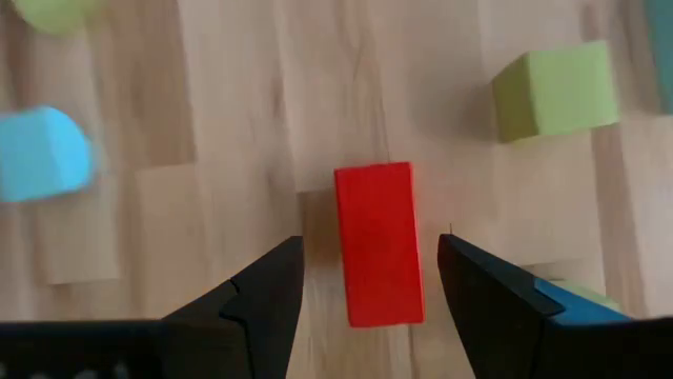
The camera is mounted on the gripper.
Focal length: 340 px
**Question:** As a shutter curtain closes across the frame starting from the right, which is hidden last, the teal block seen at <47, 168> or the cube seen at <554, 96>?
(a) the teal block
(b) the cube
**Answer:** a

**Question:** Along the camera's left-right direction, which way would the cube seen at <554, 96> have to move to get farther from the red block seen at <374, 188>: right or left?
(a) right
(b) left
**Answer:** a

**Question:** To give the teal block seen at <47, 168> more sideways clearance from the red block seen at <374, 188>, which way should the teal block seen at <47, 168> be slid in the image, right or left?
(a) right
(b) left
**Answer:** b

